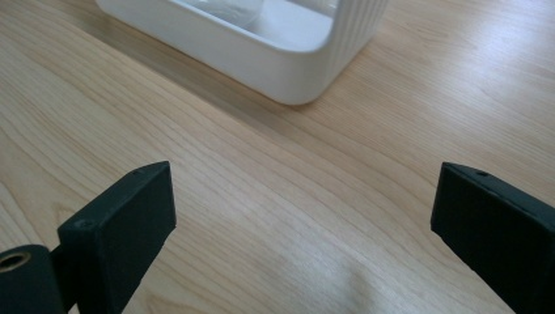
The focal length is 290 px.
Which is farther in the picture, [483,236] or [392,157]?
[392,157]

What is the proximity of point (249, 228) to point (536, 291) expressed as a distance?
108 millimetres

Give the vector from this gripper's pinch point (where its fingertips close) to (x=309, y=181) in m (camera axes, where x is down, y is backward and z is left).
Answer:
(0.007, -0.047, -0.009)

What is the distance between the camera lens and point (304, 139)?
176 mm

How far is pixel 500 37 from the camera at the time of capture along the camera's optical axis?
0.790 ft

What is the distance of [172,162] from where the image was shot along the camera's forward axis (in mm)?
164

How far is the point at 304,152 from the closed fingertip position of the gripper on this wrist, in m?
0.06

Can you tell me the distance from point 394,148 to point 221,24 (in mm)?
123

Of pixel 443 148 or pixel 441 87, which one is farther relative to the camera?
pixel 441 87

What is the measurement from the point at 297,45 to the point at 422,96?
0.10m

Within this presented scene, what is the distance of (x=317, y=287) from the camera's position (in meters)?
0.13

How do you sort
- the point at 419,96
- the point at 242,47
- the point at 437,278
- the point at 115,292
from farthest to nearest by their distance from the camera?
1. the point at 419,96
2. the point at 242,47
3. the point at 437,278
4. the point at 115,292

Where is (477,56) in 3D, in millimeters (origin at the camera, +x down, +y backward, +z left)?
(-80, -226, -160)

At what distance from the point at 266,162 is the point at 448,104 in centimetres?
13.4

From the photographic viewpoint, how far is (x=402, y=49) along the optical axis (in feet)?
0.75

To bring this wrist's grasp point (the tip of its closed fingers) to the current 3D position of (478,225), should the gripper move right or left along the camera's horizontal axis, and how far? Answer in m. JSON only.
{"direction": "right", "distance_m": 0.045}

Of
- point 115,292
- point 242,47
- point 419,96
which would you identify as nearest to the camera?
point 115,292

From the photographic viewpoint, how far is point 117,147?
0.17 metres

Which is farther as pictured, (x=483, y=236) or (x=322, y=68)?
(x=322, y=68)

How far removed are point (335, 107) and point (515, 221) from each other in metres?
0.14

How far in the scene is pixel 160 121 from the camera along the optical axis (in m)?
0.18

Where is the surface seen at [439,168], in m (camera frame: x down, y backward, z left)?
(0.007, -0.166, -0.095)

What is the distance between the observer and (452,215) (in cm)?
8.4

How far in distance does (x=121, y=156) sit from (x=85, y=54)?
0.11m

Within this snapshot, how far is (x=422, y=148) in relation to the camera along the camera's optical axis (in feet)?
0.57

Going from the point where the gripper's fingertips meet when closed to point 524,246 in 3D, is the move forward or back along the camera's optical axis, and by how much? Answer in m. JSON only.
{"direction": "back", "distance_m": 0.048}

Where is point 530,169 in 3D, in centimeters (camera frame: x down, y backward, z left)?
(0.8, -16.6, -14.9)
